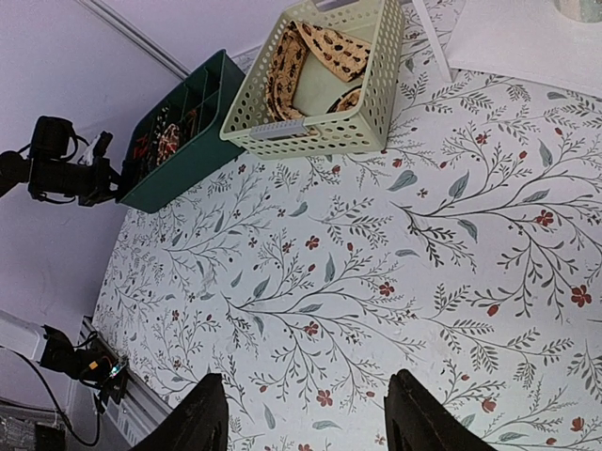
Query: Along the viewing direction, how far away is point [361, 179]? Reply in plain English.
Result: In camera coordinates, point [361, 179] has a depth of 0.356m.
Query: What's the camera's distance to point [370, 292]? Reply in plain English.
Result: The distance between the lens and point [370, 292] is 0.300m.
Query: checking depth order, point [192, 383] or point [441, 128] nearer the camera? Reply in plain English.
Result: Of point [192, 383] and point [441, 128], the shallower in depth is point [441, 128].
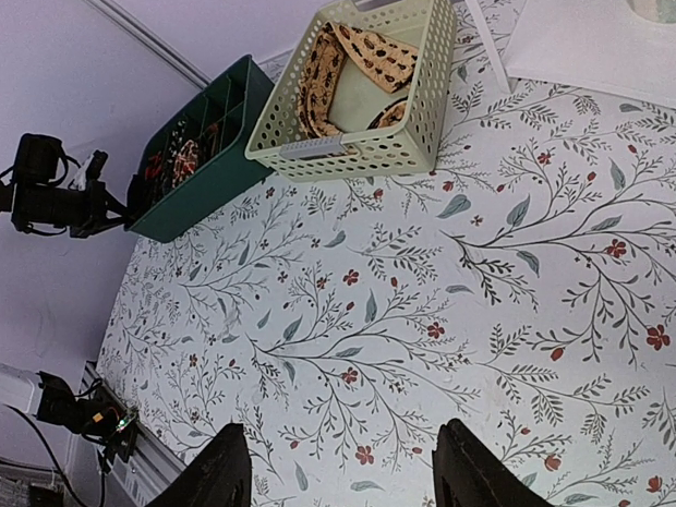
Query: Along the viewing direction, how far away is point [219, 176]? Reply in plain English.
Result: In camera coordinates, point [219, 176] has a depth of 0.489m.
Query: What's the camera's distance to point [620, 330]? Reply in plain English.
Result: The distance between the lens and point [620, 330] is 0.210m.
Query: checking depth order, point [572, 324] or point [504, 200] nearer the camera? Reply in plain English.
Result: Of point [572, 324] and point [504, 200], the shallower in depth is point [572, 324].
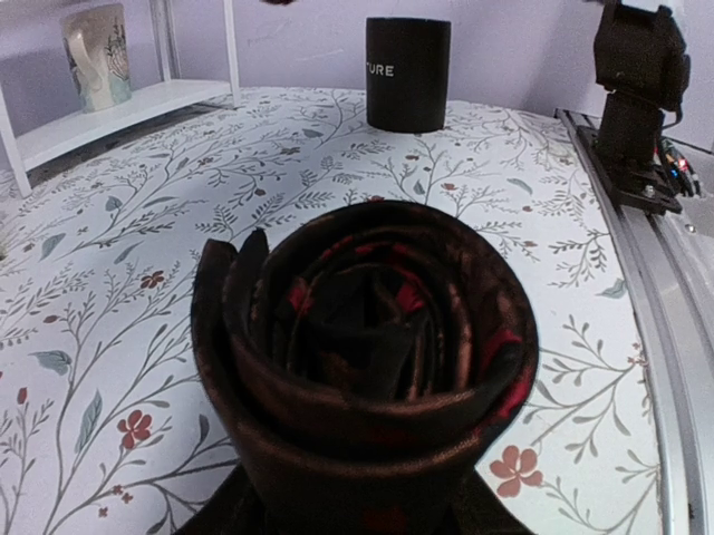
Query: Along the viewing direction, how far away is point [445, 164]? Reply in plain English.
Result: In camera coordinates, point [445, 164] has a depth of 0.292m.
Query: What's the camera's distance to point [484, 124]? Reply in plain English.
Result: The distance between the lens and point [484, 124] is 0.391m.
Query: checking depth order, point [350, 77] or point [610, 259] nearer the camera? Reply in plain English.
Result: Of point [350, 77] and point [610, 259], the shallower in depth is point [610, 259].
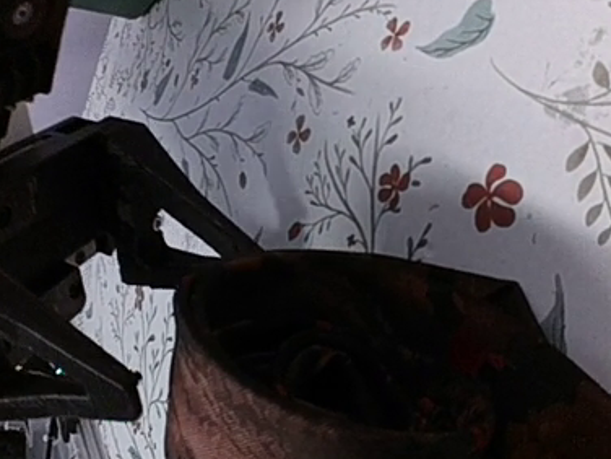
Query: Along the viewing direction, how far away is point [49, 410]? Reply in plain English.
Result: In camera coordinates, point [49, 410] has a depth of 0.148m.
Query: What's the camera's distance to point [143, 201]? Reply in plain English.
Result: The distance between the lens and point [143, 201] is 0.203m.
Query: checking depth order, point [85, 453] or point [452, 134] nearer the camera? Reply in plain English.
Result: Of point [85, 453] and point [452, 134], the shallower in depth is point [452, 134].
